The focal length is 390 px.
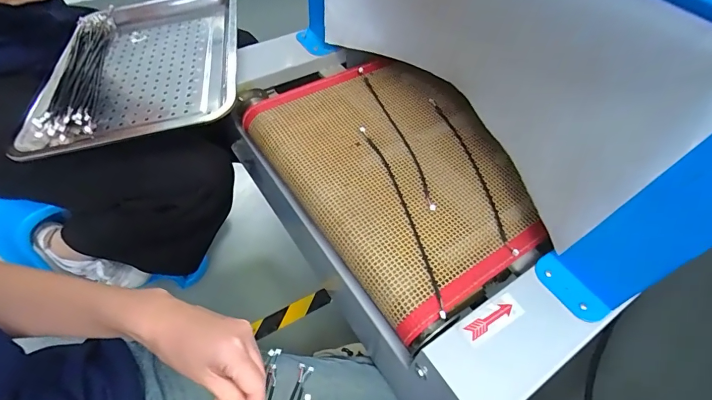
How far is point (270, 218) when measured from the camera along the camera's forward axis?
116.6 cm

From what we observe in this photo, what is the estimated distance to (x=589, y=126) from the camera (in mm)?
490

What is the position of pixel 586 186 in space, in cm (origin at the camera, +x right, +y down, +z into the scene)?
(33.0, -1.9, 55.8)

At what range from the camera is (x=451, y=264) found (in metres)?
0.44

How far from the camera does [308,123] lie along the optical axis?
0.57 m

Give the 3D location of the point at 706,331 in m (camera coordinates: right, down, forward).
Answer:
(0.974, 0.365, 1.080)

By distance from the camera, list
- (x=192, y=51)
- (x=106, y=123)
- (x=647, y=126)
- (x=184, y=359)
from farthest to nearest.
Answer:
1. (x=192, y=51)
2. (x=106, y=123)
3. (x=647, y=126)
4. (x=184, y=359)

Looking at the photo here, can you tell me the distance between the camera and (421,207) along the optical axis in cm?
48.4

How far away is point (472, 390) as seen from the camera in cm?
34.6

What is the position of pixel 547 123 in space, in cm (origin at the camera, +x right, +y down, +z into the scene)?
(26.7, -10.7, 54.1)

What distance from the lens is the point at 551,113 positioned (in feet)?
1.71

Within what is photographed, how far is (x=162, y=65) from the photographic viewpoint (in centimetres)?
63.1

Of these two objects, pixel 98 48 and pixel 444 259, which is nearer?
pixel 444 259

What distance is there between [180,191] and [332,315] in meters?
0.56

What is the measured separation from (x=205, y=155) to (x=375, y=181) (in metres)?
0.28

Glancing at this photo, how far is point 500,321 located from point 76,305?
382mm

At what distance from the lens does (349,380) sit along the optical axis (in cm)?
48.6

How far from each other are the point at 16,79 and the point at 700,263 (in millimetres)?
1540

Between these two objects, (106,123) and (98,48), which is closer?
(106,123)

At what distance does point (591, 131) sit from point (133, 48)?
731mm

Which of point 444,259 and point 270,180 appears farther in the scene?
point 270,180

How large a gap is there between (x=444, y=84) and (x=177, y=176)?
41.1 cm

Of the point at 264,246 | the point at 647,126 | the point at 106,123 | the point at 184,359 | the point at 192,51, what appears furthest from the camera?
the point at 264,246
